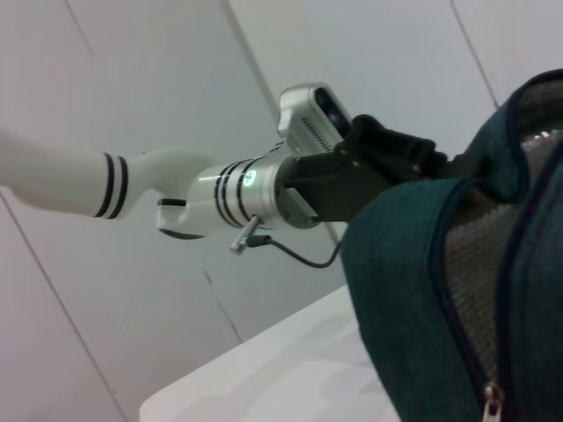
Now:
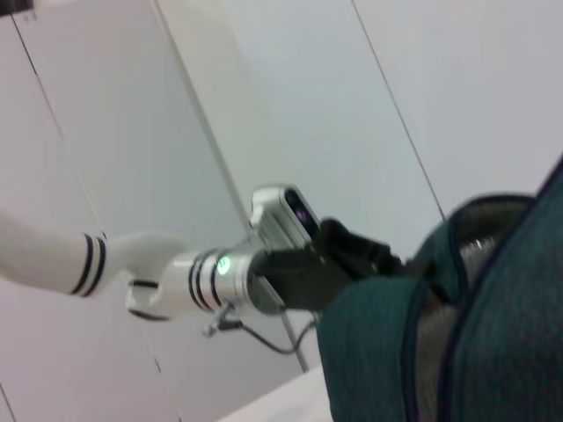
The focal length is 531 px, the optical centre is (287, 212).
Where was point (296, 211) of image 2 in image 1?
[329, 113]
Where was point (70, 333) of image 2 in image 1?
[122, 252]
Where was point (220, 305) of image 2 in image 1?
[249, 220]
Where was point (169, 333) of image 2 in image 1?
[217, 248]
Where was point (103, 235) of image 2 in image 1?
[143, 154]
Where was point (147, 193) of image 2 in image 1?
[182, 109]
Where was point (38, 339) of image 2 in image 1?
[92, 259]
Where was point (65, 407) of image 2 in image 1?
[125, 320]
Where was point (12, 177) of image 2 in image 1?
[47, 100]
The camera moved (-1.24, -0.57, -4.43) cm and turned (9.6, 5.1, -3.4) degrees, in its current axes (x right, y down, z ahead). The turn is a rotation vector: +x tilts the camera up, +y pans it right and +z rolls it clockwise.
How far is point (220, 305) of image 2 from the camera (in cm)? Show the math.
Same point in image 1: (249, 220)
Lens distortion: small
Without the rotation = (249, 220) rotated by (-9.6, -5.1, 3.4) degrees = (197, 307)
Parallax in x = 197 − 220 = -23 px
Pixels from centre = 197 − 287 = -90 px
Depth = (focal length × move right − pixels from centre × move ahead) ÷ parallax = (531 × (-1.24) − (-90) × (-4.43)) ÷ (-23) = (-658.44 − 398.7) ÷ (-23) = -1057.14 ÷ (-23) = 46.0 cm
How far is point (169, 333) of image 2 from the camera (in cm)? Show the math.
Same point in image 1: (217, 248)
Lens distortion: small
Without the rotation = (217, 248) rotated by (-9.6, -5.1, 3.4) degrees = (161, 335)
Parallax in x = 161 − 169 = -8 px, too small to triangulate
Estimated depth ≈ 138.1 cm
